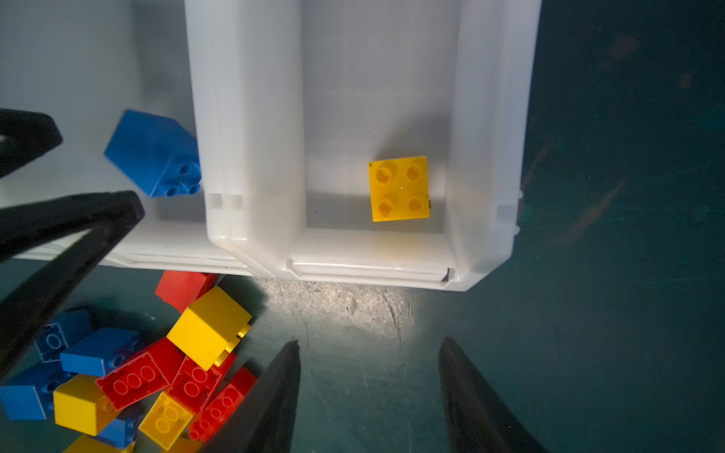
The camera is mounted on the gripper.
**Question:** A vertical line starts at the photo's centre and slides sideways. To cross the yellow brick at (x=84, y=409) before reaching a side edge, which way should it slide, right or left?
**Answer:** left

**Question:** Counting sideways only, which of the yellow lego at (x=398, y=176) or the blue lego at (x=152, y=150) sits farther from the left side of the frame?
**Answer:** the yellow lego

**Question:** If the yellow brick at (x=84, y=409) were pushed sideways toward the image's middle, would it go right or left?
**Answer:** right

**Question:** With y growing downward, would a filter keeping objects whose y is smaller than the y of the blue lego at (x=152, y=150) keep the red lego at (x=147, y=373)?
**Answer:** no

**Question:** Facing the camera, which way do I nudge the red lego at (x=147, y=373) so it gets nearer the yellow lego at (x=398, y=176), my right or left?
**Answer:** left

